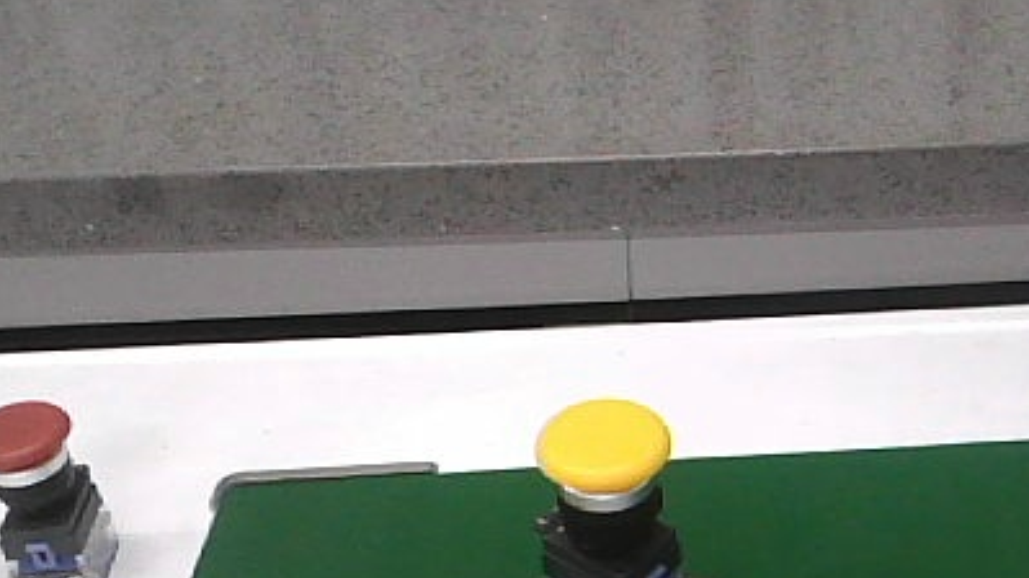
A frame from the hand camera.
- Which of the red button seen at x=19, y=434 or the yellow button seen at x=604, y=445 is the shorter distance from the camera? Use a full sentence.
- Between the red button seen at x=19, y=434 and the yellow button seen at x=604, y=445, the one closer to the camera is the yellow button.
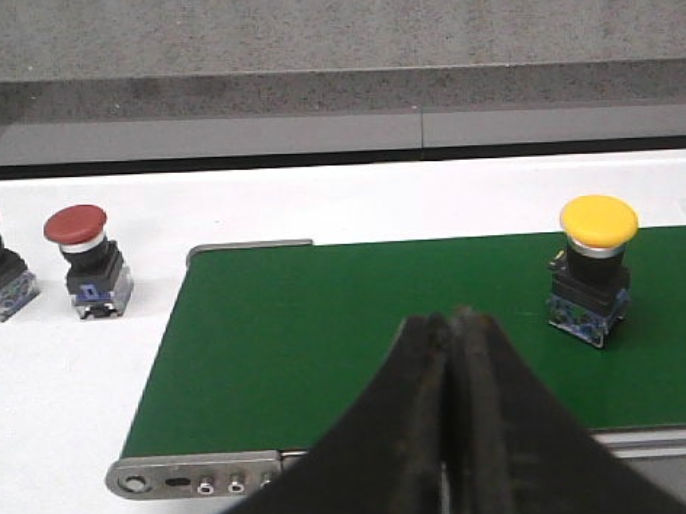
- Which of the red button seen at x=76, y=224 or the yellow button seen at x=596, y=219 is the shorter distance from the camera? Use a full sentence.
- Between the red button seen at x=76, y=224 and the yellow button seen at x=596, y=219, the one closer to the camera is the yellow button.
